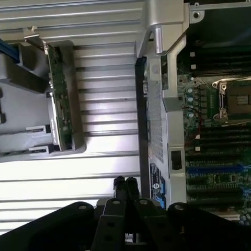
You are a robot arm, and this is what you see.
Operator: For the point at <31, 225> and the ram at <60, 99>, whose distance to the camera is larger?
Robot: the ram at <60, 99>
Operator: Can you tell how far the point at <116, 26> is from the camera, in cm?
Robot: approximately 37 centimeters
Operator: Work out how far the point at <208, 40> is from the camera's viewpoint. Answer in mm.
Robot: approximately 337 millimeters
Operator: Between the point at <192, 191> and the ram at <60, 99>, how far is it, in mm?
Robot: approximately 272 millimeters
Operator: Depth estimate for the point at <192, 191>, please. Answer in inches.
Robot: approximately 14 inches
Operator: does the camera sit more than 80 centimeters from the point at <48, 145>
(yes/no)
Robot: no
